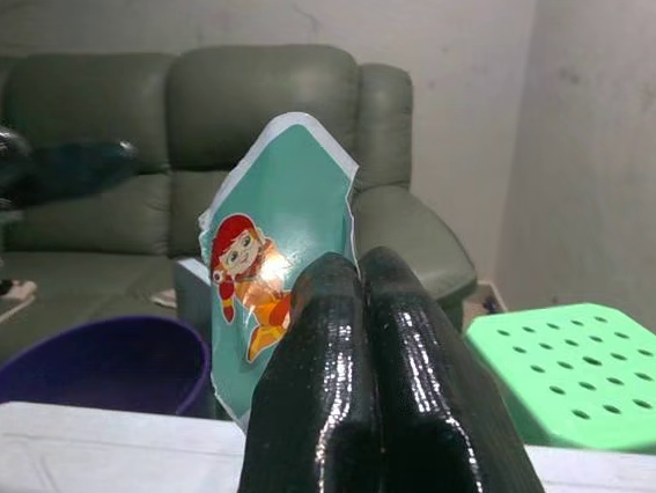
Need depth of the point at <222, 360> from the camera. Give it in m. That's 0.127 meters.
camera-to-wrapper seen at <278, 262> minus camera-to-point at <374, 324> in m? The wrapper seen at <278, 262> is 0.058 meters farther back.
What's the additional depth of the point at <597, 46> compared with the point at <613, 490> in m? It's 0.725 meters farther away.
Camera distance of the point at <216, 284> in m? It's 0.136 meters away.
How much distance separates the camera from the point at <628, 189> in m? I'd say 0.866 meters.
